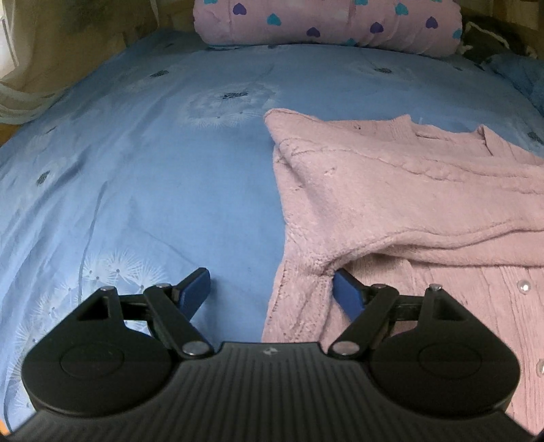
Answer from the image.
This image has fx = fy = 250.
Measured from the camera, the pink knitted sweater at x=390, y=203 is 16.3 cm away.
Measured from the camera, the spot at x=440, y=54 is 56.9 cm away.
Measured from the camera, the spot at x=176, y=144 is 30.5 cm away.
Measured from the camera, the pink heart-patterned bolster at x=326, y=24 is 57.1 cm away.
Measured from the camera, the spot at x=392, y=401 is 3.9 cm away.
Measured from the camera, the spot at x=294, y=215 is 17.8 cm away.
